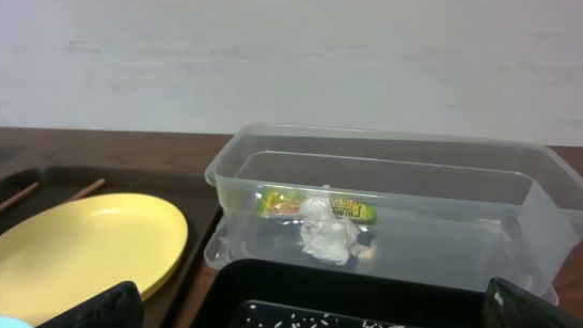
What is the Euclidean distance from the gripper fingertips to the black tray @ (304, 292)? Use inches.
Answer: 7.7
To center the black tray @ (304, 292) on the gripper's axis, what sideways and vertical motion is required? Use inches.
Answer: 0.1 left, then 5.0 down
